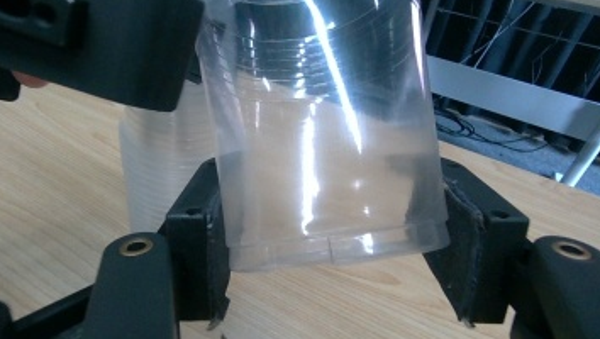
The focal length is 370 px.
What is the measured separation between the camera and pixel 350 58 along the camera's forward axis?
0.252ft

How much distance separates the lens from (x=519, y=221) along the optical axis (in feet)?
0.236

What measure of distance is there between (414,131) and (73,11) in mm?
68

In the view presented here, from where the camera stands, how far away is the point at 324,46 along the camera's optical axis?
0.076 m

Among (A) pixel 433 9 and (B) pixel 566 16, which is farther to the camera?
(B) pixel 566 16

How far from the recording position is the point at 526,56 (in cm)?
177.2

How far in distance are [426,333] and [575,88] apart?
1984 mm

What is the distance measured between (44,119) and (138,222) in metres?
0.226

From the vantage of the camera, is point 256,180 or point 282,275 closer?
point 256,180

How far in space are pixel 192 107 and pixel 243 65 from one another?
0.110 meters

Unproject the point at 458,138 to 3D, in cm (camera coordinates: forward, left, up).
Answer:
(184.6, -78.7, 15.7)

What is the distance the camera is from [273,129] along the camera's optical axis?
7.7 cm

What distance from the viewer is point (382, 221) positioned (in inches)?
3.02

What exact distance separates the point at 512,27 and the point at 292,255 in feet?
6.734

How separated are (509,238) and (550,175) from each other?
6.303 feet

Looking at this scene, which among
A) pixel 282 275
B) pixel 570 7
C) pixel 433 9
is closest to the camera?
pixel 282 275

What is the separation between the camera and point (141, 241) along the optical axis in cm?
7.0

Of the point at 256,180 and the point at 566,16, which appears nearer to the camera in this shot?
the point at 256,180

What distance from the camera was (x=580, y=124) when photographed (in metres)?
1.458

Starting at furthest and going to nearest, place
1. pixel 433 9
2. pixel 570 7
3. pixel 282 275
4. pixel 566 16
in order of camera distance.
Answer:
pixel 566 16, pixel 433 9, pixel 570 7, pixel 282 275

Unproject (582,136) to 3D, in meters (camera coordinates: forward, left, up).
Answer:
(1.477, -1.118, 0.132)

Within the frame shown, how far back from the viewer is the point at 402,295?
0.255m

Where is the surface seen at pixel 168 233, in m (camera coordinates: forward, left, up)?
(0.071, 0.026, -0.012)
